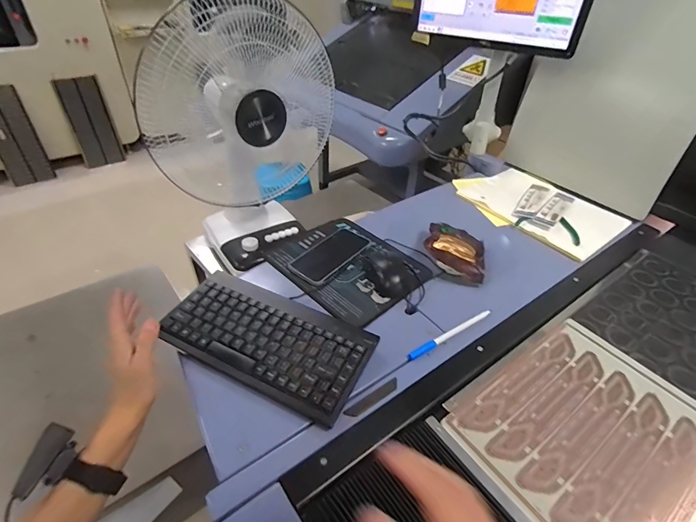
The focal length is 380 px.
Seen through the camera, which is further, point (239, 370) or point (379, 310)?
point (379, 310)

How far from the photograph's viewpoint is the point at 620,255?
0.76 meters

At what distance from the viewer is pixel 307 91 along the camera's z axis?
38.30 inches

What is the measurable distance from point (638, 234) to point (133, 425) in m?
0.99

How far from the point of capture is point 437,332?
581mm

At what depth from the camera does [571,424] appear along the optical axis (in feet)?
1.58

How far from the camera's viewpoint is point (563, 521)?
0.40 m

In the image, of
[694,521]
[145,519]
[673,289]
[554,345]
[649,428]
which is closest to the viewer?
[694,521]

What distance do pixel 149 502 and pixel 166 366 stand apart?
32.8 cm

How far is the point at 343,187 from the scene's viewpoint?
148.2 centimetres

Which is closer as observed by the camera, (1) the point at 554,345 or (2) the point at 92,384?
(1) the point at 554,345

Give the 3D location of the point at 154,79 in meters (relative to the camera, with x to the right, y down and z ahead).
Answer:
(-0.388, -0.365, 0.769)

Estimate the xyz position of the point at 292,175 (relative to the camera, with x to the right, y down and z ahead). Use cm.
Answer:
(-15.3, -23.6, 105.3)

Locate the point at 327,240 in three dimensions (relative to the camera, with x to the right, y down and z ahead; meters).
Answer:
(-0.039, -0.039, 0.734)

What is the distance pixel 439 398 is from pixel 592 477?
0.18m

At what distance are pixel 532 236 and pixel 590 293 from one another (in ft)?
0.57

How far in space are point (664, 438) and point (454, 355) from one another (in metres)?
0.26

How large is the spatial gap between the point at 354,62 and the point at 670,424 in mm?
2082

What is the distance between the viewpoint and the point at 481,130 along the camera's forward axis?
0.98 meters

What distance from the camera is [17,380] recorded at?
77.4 cm

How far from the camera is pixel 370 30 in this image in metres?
2.12

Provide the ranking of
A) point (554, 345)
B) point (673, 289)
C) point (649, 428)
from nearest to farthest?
1. point (649, 428)
2. point (554, 345)
3. point (673, 289)

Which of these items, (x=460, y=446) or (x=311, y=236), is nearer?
(x=460, y=446)
